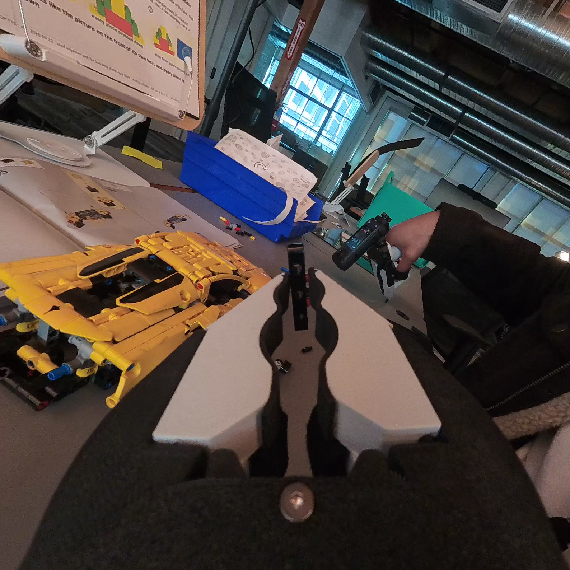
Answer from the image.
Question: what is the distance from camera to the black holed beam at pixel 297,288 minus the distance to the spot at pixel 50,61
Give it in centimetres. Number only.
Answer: -17.2

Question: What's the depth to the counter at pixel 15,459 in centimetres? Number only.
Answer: 14.5

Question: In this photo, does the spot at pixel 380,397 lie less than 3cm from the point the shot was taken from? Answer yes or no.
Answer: no

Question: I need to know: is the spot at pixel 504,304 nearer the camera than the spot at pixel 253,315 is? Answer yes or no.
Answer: no

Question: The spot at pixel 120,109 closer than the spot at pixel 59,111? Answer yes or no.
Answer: no

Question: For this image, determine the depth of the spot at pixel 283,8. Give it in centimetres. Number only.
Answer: 529.8

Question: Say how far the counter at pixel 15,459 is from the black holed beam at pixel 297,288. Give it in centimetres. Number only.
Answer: 16.0

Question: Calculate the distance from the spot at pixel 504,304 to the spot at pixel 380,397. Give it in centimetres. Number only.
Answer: 55.5

